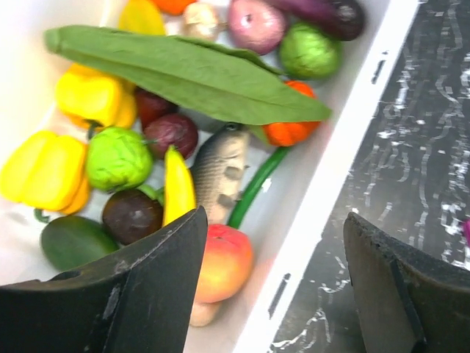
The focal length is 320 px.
<question>Checking: how far is the green leaf from my camera right now?</question>
<answer>about 12.1 inches</answer>
<question>the green leaf how wide</question>
<answer>about 2.7 inches</answer>
<question>Of the white tub and the fish, which is a longer way from the camera?</question>
<answer>the fish</answer>
<question>What does the green leaf measure lengthwise?</question>
<answer>about 9.9 inches</answer>
